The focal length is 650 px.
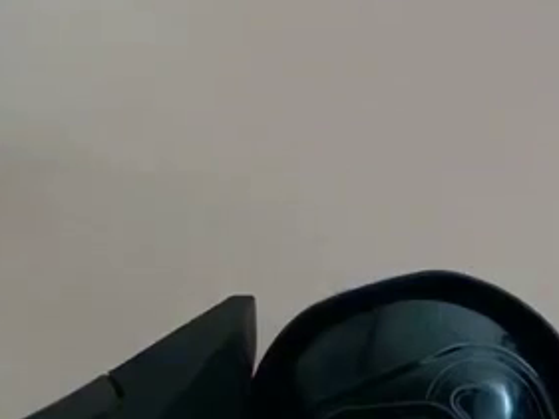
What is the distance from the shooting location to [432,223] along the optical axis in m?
0.261

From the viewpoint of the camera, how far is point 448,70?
28.3 centimetres

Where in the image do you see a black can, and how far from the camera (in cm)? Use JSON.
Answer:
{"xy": [410, 418], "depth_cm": 8.7}

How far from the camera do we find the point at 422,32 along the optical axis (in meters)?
0.288

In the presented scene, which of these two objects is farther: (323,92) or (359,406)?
(323,92)

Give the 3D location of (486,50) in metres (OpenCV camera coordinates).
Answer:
(0.094, -0.073, 0.285)

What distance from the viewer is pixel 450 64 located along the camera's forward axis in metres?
0.283

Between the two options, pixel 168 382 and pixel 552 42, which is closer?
pixel 168 382

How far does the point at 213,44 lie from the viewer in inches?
11.29

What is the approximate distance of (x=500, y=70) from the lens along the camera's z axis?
282 mm

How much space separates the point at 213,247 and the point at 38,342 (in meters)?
0.071

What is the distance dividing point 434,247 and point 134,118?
13.5 centimetres

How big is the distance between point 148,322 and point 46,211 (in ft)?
0.198

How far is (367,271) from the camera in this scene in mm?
255

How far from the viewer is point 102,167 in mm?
269

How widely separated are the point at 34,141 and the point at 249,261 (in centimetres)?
10.0

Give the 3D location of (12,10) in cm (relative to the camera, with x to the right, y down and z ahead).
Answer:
(-11.3, -8.6, 29.2)

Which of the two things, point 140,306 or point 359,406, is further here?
point 140,306
